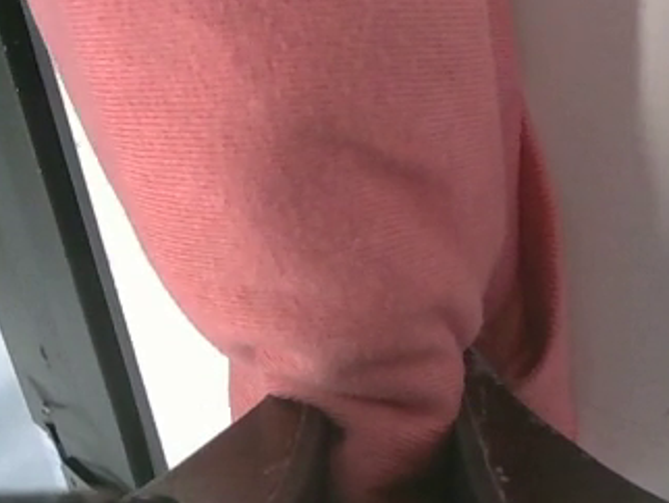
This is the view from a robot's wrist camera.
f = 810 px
Operator: Is pixel <478, 235> further back in the scene than pixel <96, 354>?
Robot: no
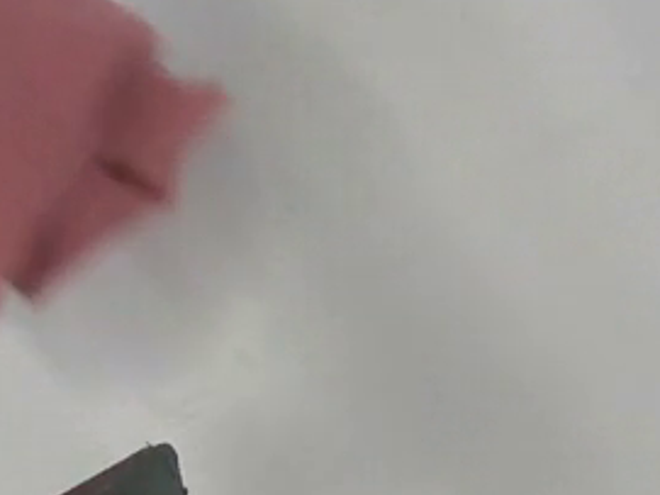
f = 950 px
Operator: Is pixel <256, 47> further back in the scene than pixel <147, 149>?
Robot: yes
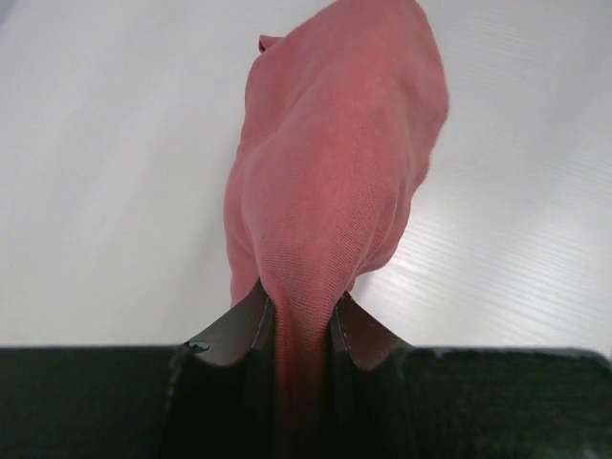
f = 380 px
Operator: Is pixel <222, 269> further back in the scene than pixel <389, 186>?
Robot: yes
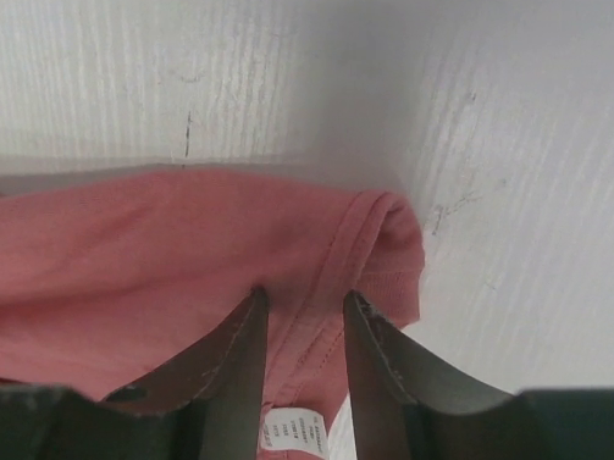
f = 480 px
Operator: Is pixel <563, 50> further back in the scene than pixel <454, 250>?
Robot: no
